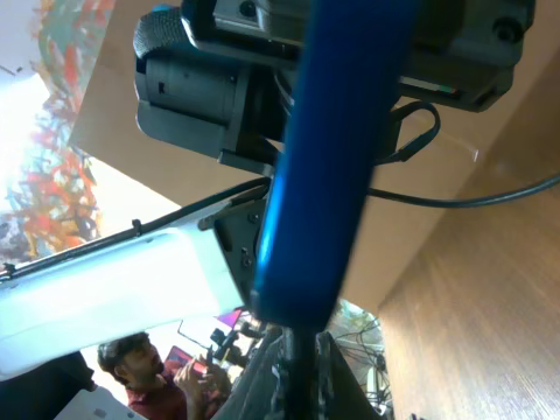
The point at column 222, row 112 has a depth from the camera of 7.6 inches.
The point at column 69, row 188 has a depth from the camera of 113.6 inches.
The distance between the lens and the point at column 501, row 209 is 21.9 inches.
